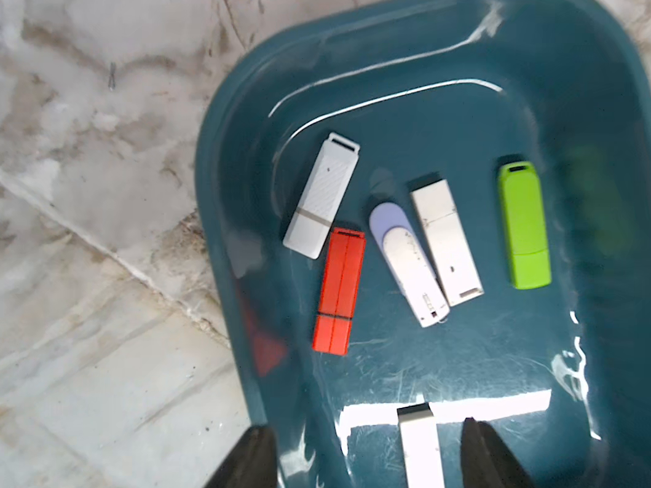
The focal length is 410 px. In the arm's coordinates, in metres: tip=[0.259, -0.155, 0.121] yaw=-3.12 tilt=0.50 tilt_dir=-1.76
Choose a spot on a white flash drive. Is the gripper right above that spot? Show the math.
White flash drive: pixel (424, 470)
Where the gripper would land: (350, 322)
Gap right in the image ≈ 0.036 m
Gap up in the image ≈ -0.070 m
Image right, in the arm's axes = (cos(yaw), sin(yaw)) = (cos(-3.12), sin(-3.12)) = (-1.000, -0.022)
Image up, in the arm's axes = (-sin(yaw), cos(yaw)) = (0.022, -1.000)
Move = gap right × image right + gap up × image up = 0.036 × (-1.000, -0.022) + (-0.070) × (0.022, -1.000) = (-0.038, 0.069) m
New position = tip + move = (0.259, -0.155) + (-0.038, 0.069) = (0.221, -0.086) m
Distance to move = √((-0.038)² + 0.069²) = 0.079 m
Lined up (within 0.02 m)? 0.079 ≥ 0.02, so no
